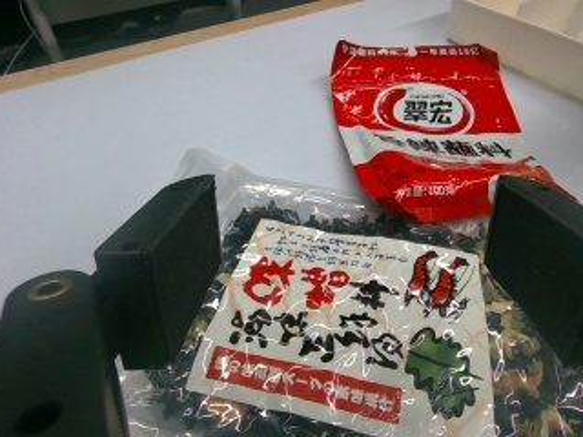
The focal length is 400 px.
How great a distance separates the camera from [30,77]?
38.7cm

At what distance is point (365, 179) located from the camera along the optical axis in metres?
0.249

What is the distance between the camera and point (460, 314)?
17.3cm

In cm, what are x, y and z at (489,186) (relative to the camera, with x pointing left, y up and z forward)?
(-11.9, 1.9, 22.7)

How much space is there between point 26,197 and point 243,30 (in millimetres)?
305

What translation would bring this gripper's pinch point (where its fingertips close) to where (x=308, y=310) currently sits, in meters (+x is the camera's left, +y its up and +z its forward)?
(0.007, -0.046, 0.074)

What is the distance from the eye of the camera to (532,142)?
0.307 metres

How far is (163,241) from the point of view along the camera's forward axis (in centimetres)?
7.8

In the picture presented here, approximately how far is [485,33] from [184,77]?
1.011 feet

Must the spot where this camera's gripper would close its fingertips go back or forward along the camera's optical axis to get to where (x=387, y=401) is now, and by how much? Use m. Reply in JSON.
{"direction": "forward", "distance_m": 0.045}

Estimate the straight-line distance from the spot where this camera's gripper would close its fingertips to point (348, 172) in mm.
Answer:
177

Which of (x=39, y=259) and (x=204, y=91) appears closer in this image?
(x=39, y=259)

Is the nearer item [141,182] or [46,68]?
[141,182]

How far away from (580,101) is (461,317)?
31.7 centimetres

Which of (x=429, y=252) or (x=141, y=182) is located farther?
(x=141, y=182)

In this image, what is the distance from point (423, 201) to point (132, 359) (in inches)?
7.21

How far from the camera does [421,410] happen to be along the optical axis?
0.147 metres

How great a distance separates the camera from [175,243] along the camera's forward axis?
0.083 metres

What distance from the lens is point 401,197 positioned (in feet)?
0.728

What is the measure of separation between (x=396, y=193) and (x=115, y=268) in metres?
0.177

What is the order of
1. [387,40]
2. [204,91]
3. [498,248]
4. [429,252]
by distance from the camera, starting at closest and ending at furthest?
[498,248] → [429,252] → [204,91] → [387,40]

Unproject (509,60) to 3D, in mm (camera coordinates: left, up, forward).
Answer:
(-226, 164, 389)

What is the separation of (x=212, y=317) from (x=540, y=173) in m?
0.219

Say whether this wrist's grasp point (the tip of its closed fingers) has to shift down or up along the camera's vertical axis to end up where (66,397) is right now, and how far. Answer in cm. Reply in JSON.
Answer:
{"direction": "down", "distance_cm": 2.7}

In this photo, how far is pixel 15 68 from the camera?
1699 millimetres

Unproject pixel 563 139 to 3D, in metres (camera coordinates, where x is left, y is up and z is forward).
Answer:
(-0.229, 0.067, 0.311)

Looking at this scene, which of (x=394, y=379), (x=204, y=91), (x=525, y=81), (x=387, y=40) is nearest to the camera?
(x=394, y=379)
